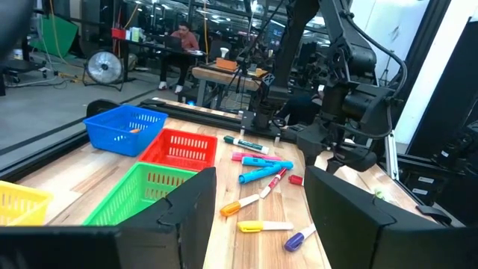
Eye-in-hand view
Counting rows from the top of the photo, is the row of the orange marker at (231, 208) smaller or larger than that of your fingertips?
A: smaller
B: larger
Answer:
B
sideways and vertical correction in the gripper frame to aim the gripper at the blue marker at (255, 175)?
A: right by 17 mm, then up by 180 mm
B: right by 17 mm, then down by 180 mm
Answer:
B
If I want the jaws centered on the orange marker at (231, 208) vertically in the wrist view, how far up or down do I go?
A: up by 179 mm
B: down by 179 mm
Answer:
B
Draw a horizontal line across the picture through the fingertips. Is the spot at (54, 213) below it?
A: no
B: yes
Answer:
B
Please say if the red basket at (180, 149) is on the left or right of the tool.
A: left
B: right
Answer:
A
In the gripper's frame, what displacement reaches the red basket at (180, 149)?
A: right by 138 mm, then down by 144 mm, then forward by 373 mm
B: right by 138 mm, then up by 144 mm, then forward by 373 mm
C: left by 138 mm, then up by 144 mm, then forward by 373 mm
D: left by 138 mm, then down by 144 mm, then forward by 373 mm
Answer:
D
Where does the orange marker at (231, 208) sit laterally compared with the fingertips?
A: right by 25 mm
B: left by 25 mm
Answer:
B
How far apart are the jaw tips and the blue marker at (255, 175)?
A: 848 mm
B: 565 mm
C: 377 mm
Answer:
C
